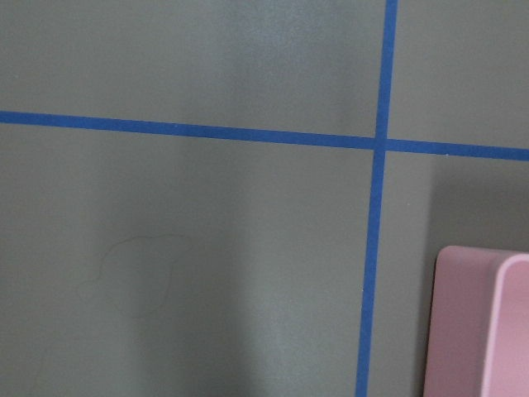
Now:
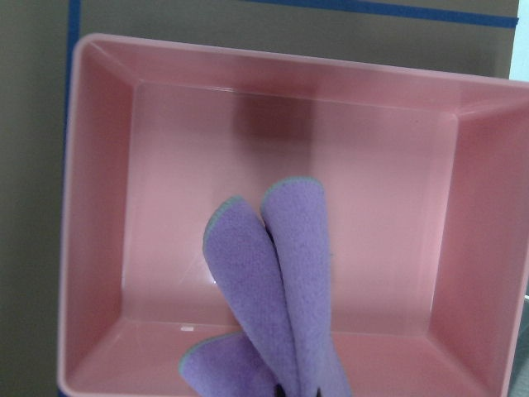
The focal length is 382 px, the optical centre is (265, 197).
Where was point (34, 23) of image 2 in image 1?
[339, 188]
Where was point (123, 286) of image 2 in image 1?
out of view
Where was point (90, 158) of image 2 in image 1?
[473, 367]
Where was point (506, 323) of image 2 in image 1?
out of view
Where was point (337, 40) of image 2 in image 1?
out of view
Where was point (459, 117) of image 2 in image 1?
out of view
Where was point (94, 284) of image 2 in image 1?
out of view
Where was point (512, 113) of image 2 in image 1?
out of view
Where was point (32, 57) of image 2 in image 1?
[335, 222]
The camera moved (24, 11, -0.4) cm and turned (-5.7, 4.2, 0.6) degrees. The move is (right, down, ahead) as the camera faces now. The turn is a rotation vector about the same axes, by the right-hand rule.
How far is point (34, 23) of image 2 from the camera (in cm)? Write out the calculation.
Same point in image 1: (339, 188)
Lens distortion: small
Corrected for the turn = (339, 188) rotated by (5.7, -4.2, -0.6) degrees = (310, 149)
Parallax in x = 310 - 34 = 276 px
Pixels from centre = 310 - 265 = 45 px
Depth = (focal length * move right - pixels from centre * move ahead) / parallax = (382 * 24 - 45 * (-0.4)) / 276 = (9168 - (-18)) / 276 = 9186 / 276 = 33.3 cm
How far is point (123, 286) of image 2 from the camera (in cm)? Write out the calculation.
Same point in image 1: out of view, so can't triangulate
Depth ~ 35.6 cm
